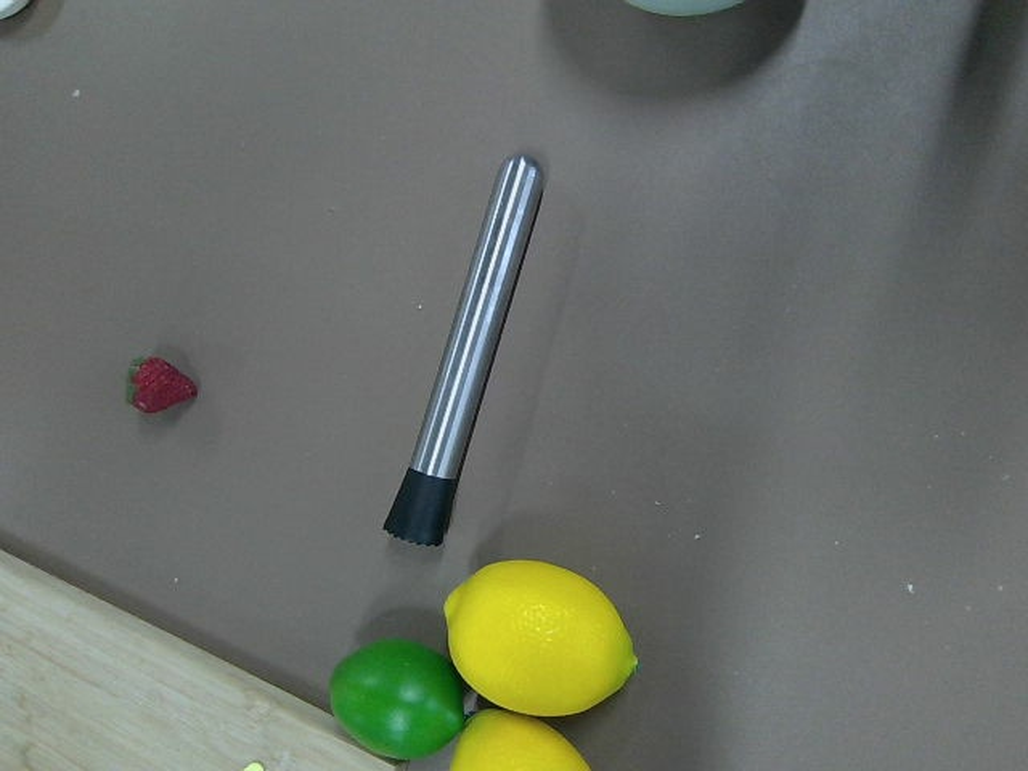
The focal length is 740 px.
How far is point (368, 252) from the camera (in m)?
0.42
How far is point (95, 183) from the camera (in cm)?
47.2
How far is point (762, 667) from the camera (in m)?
0.35
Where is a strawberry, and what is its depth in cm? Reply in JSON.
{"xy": [158, 386], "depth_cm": 42.2}
